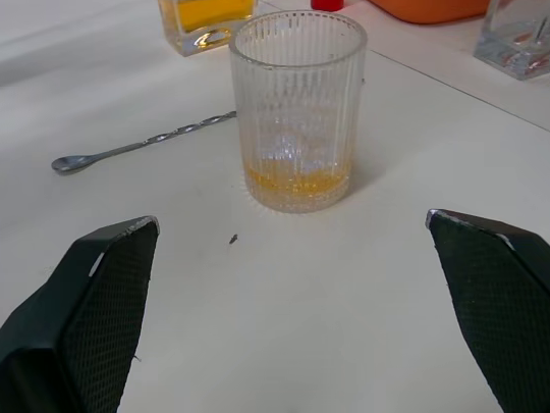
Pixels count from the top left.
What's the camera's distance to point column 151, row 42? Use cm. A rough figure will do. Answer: Approximately 41 centimeters.
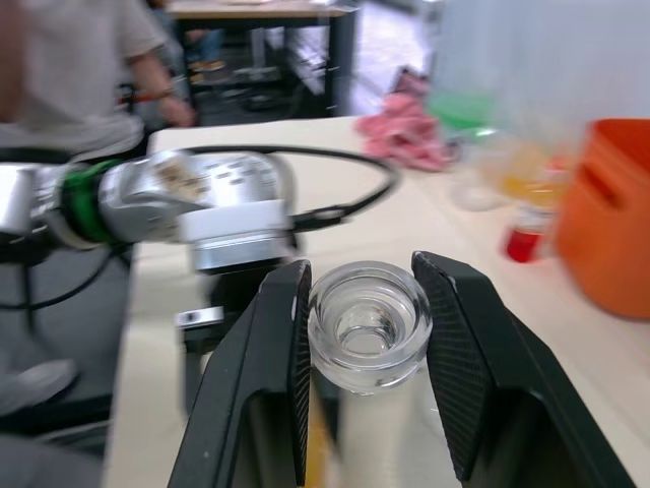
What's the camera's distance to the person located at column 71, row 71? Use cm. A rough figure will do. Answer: Approximately 90 centimeters.
